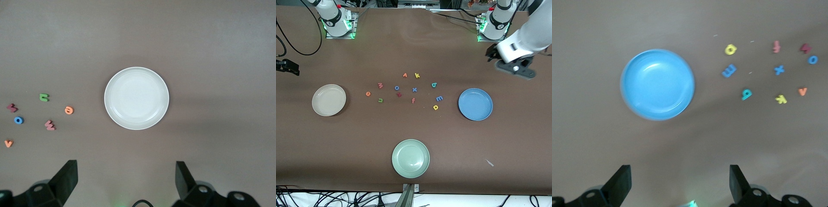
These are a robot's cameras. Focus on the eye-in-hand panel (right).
From what the wrist cam shows, up or down to be dead-on the blue plate at (657, 84)?

up

How far does the blue plate at (657, 84) lie from the point of view of this shot? Answer in millimeters. Roughly is fine. Leave out the unit.

481

Left of the end effector or right of it, where's the blue plate at (657, 84)?

left

